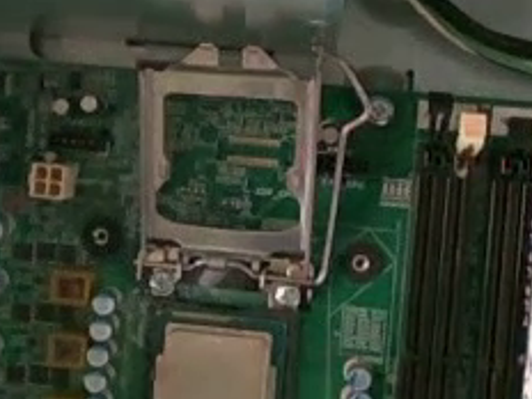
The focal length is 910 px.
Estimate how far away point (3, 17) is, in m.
0.251
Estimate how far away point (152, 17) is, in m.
0.217
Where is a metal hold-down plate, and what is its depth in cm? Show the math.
Position in the image: (175, 248)
Edges: (225, 266), (231, 59)
Size in the image = √((231 − 225)² + (266 − 59)²) = 207 px
Real size ≈ 5.9 cm
Distance = focal length × real size / size in the image = 910 × 5.9 / 207 = 25.9 cm
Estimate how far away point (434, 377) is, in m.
0.250
